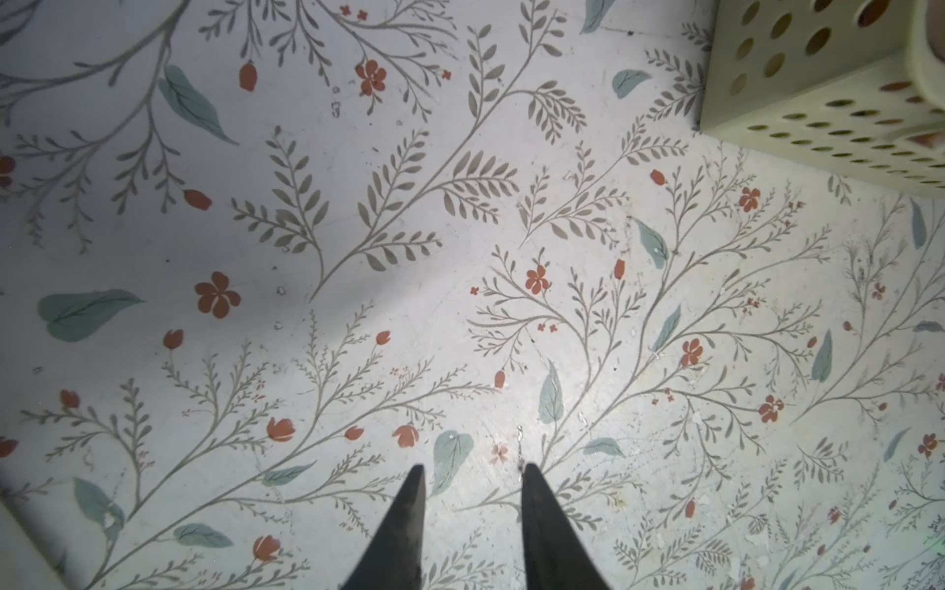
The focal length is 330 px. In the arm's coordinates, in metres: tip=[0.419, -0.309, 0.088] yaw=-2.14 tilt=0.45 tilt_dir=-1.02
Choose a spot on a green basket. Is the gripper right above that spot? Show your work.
Green basket: pixel (825, 89)
Spot straight below the gripper: (439, 396)
Gap right in the picture ~ 0.136 m
Gap up in the picture ~ 0.120 m
Picture right, in the arm's axes = (cos(yaw), sin(yaw)) = (cos(-2.14), sin(-2.14)) = (-0.539, -0.842)
Picture up, in the arm's axes = (-sin(yaw), cos(yaw)) = (0.842, -0.539)
Move = gap right * picture right + gap up * picture up = 0.136 * (-0.539, -0.842) + 0.120 * (0.842, -0.539) = (0.028, -0.179) m
Goal = tip + move = (0.419, -0.309) + (0.028, -0.179) = (0.447, -0.488) m
Length of the move = sqrt(0.028**2 + (-0.179)**2) = 0.181 m
Lined up (within 0.02 m)? 0.181 >= 0.02, so no
